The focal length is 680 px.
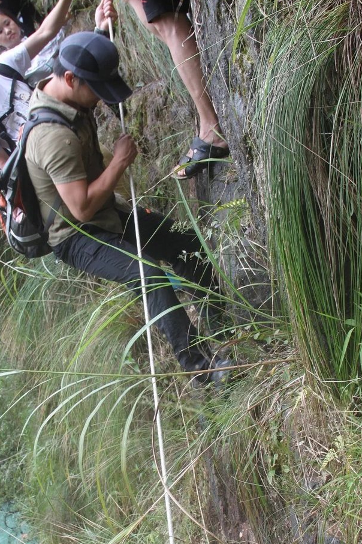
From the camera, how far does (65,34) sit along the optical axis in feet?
15.6

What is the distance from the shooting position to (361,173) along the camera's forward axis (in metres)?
1.67

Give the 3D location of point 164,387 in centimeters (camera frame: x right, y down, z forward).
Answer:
(-7, 50, 290)

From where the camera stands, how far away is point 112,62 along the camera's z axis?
256 cm

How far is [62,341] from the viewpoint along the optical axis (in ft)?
12.7

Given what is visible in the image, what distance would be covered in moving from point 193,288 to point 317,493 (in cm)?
98

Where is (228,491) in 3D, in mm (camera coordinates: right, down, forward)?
(162, 749, 2296)

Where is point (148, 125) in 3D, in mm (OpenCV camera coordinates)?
(-177, -772, 3712)

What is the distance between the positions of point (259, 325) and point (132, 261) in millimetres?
644

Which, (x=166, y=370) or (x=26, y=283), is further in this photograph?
(x=26, y=283)

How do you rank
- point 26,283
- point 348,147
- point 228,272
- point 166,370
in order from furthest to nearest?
point 26,283 → point 166,370 → point 228,272 → point 348,147

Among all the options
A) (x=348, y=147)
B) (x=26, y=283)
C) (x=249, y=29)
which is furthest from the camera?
(x=26, y=283)

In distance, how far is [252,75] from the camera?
2078 millimetres

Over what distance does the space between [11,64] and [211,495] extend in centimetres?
252

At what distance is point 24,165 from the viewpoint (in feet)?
8.53

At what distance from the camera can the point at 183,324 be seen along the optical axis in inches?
101

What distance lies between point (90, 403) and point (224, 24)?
2058 millimetres

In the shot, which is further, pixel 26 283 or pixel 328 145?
pixel 26 283

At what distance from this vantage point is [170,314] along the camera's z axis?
2.55 metres

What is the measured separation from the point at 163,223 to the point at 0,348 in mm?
2463

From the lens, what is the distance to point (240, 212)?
2.39m

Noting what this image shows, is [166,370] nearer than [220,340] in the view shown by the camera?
No

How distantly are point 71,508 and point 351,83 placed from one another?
281cm
